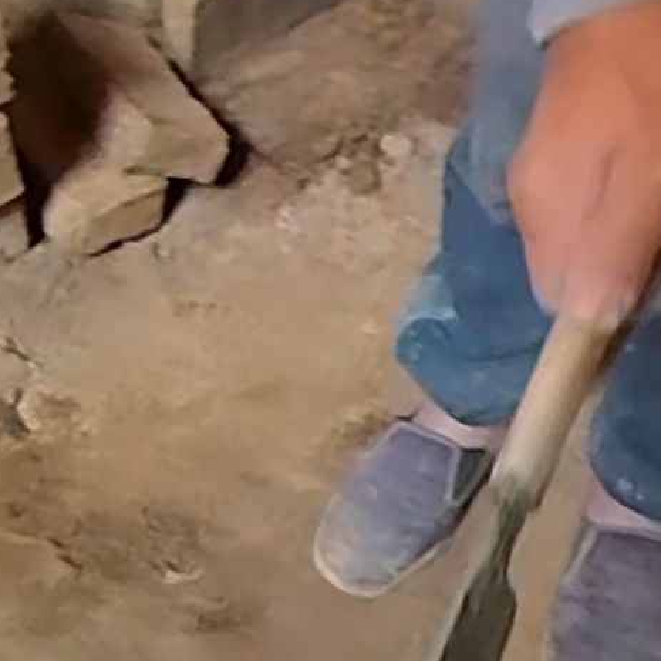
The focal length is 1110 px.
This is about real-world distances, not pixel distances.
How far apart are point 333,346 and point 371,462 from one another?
17.2 centimetres

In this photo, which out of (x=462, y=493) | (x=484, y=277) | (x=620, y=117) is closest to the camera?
(x=620, y=117)

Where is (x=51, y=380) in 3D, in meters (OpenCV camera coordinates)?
(-0.266, 0.048, 1.038)

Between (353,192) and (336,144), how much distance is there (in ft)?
0.199

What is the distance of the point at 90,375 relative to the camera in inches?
41.45

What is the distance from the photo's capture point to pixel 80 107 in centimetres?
114.2

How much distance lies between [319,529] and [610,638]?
0.244 m

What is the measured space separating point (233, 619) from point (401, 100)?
2.039 ft

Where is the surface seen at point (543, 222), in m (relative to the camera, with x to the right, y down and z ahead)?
(0.076, -0.039, 0.417)

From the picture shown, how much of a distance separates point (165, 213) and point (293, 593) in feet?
1.403

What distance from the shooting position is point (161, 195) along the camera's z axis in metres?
1.107

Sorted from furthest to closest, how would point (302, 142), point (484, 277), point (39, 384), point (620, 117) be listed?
point (302, 142) → point (39, 384) → point (484, 277) → point (620, 117)

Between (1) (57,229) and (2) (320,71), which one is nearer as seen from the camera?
(1) (57,229)

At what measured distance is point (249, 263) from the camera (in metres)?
1.158

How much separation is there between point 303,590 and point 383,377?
0.766ft

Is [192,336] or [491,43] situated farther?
[192,336]

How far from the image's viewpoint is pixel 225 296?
113.7 centimetres

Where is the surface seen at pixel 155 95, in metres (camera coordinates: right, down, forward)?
(-0.174, -0.234, 1.089)

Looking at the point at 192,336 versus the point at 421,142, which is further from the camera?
the point at 421,142

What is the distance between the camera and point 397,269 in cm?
115.5

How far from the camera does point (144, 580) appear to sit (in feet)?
3.029

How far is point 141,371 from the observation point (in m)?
1.072

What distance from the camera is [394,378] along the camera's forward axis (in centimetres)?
107.1
